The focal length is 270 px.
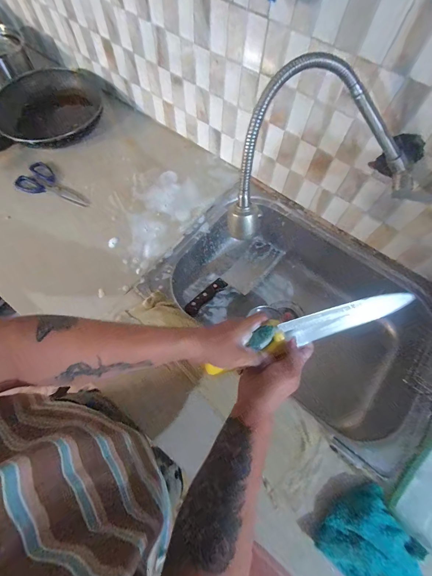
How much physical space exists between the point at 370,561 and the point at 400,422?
224mm

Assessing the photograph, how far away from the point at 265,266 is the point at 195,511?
1.771 feet

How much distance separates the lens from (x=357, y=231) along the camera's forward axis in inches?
23.93

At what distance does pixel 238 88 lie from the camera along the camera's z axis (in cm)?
53.8

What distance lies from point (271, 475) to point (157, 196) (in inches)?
24.52

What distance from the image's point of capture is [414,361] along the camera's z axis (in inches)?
22.80

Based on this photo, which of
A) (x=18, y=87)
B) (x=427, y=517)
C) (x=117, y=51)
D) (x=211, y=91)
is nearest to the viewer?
(x=427, y=517)

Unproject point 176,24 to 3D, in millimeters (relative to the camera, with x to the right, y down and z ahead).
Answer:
(-75, -504, 517)

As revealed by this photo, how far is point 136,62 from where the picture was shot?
0.64 metres

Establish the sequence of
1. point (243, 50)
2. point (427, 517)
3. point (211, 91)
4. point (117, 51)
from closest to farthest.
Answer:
point (427, 517)
point (243, 50)
point (211, 91)
point (117, 51)

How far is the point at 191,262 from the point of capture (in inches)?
26.45

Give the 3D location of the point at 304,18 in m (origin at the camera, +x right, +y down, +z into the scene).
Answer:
(0.130, -0.398, 0.398)

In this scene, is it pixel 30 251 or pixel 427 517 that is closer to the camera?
pixel 427 517

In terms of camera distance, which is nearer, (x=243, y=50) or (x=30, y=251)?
(x=243, y=50)

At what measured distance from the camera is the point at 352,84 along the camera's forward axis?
0.34 m

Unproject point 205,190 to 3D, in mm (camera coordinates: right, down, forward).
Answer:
(-28, -251, 695)

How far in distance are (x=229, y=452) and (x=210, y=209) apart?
51.1 centimetres

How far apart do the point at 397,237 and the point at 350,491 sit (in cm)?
47.9

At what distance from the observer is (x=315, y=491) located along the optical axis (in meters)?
0.44

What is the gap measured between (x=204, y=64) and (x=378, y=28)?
0.32m

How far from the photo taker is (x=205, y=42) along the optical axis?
1.672ft

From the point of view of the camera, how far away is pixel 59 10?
2.211 feet

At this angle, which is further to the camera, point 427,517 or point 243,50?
point 243,50
